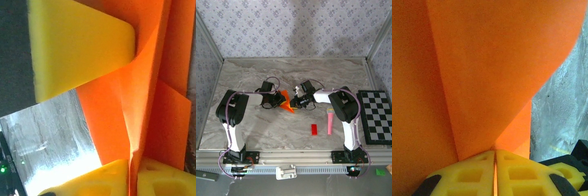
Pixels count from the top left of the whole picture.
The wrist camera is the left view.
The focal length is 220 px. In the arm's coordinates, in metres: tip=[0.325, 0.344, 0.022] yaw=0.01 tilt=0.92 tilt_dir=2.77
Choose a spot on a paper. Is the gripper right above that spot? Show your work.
Paper: at (147, 17)
Spot straight below the gripper: (145, 162)
Error right in the image ≈ 0.009 m
Error up in the image ≈ 0.061 m
Image right, in the arm's axes = (cos(yaw), sin(yaw)) = (cos(0.01), sin(0.01)) = (1.000, 0.010)
Image up, in the arm's axes = (-sin(yaw), cos(yaw)) = (-0.010, 1.000)
Move = error right × image right + error up × image up = 0.009 × (1.000, 0.010) + 0.061 × (-0.010, 1.000) = (0.008, 0.061) m
New position = tip + move = (0.325, 0.344) + (0.008, 0.061) = (0.333, 0.405) m
Distance to move = √(0.008² + 0.061²) = 0.062 m
Lined up (within 0.02 m)? 0.062 ≥ 0.02, so no
